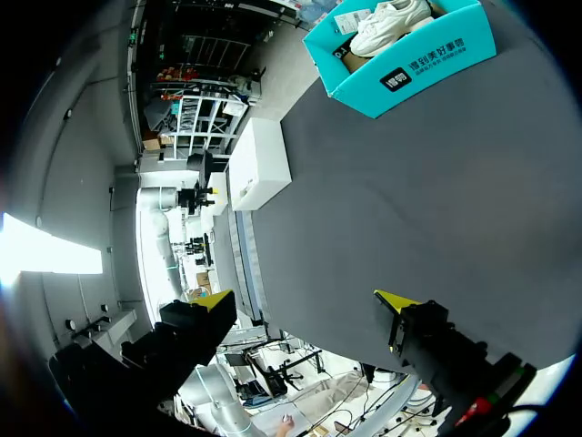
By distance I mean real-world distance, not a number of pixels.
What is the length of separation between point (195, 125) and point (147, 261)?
10.837 ft

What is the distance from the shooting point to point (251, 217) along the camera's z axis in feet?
3.630

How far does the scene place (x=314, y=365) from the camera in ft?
6.667

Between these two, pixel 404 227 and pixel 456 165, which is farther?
pixel 404 227

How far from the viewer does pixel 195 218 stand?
3663mm

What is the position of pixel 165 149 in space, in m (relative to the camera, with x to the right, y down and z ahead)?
(-3.703, -1.983, 3.822)

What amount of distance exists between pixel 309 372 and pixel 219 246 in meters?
2.158

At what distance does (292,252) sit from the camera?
2.502ft

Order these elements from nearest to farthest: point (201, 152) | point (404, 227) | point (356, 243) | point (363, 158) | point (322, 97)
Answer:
point (404, 227), point (363, 158), point (356, 243), point (322, 97), point (201, 152)

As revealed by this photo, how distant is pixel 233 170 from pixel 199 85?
2.927 metres

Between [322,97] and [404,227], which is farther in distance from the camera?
[322,97]

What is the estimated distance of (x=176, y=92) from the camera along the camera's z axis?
2.091 m

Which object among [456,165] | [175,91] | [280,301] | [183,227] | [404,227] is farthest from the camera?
[183,227]

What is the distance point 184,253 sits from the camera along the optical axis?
5.296 feet

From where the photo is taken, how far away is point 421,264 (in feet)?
1.144

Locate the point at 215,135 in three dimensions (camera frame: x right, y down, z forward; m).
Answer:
(-2.019, -2.001, 3.629)

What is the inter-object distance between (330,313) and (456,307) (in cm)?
41.7

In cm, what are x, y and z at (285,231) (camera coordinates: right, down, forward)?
(-8.2, 3.2, 79.6)

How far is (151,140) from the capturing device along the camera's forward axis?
10.179ft

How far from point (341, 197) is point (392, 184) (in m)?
0.164

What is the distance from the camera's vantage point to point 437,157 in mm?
299

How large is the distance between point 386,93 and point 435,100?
11.0cm

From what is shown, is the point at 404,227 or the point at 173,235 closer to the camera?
the point at 404,227
